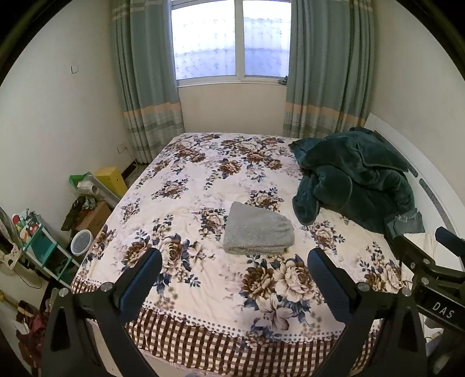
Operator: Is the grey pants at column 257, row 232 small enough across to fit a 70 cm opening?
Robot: Yes
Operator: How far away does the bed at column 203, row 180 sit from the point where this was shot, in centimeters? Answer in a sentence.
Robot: The camera is separated from the bed at column 203, row 180 by 117.0 cm.
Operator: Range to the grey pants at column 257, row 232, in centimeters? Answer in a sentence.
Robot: The camera sees the grey pants at column 257, row 232 at a depth of 78.0 cm.
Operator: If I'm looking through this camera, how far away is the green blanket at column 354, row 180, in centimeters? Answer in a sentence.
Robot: The green blanket at column 354, row 180 lies at roughly 83.3 cm from the camera.
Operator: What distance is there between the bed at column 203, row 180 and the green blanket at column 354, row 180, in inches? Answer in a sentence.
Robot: Measured point to point, the bed at column 203, row 180 and the green blanket at column 354, row 180 are 37.2 in apart.
